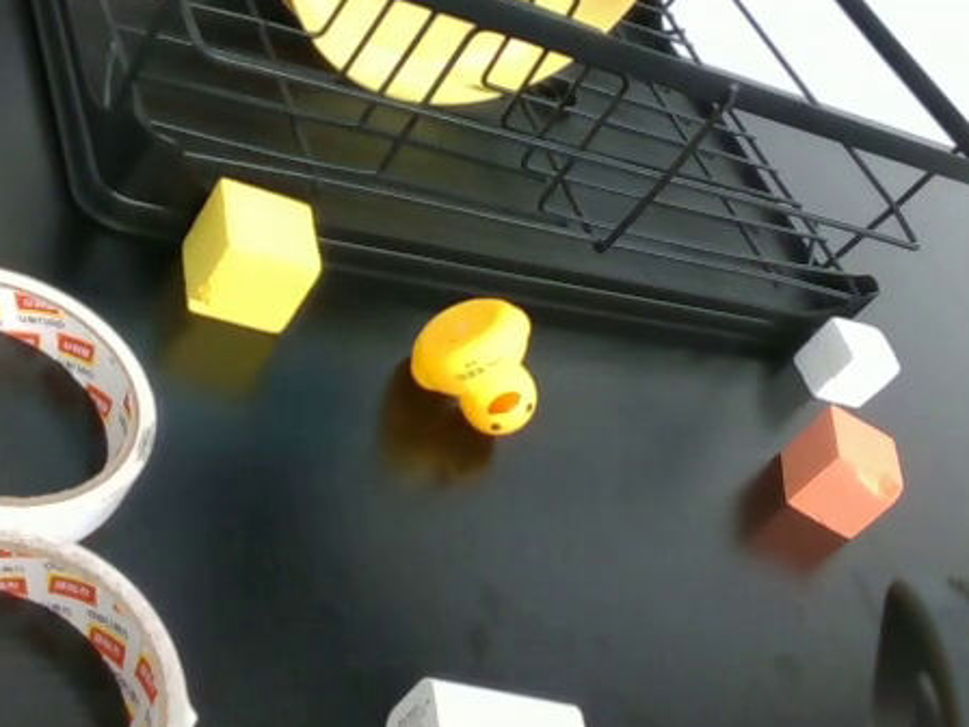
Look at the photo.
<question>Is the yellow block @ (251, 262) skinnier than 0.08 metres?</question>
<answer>Yes</answer>
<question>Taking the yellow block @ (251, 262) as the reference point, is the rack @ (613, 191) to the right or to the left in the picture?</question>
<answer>Right</answer>
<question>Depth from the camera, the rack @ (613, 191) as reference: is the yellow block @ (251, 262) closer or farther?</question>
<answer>Closer</answer>
